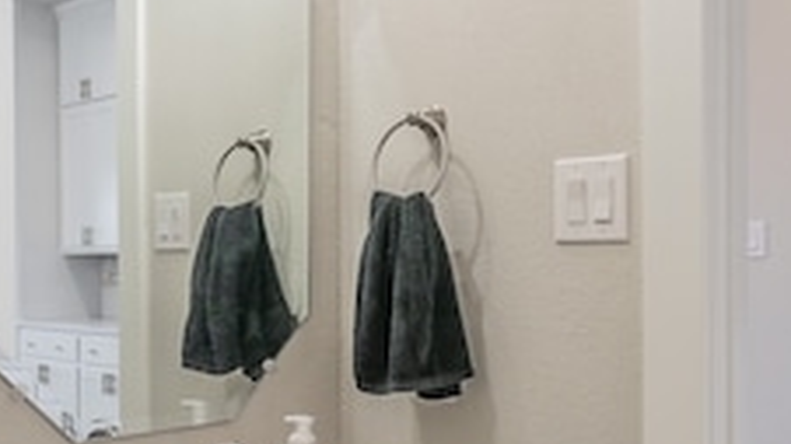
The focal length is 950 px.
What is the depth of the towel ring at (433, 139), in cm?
144.0
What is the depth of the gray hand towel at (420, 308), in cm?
136.9
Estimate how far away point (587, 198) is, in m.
1.26
